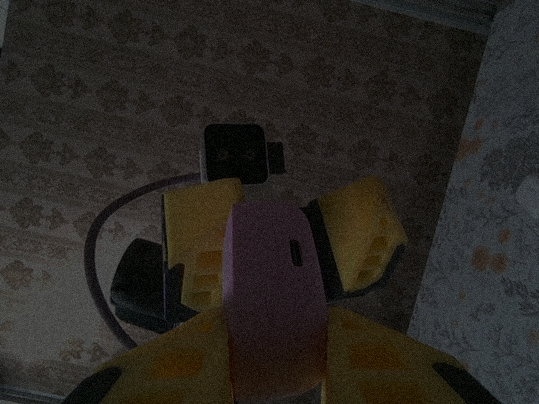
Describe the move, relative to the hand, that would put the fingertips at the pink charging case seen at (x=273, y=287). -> Left: 0.0 inches, up: 0.8 inches, back: 0.3 inches.
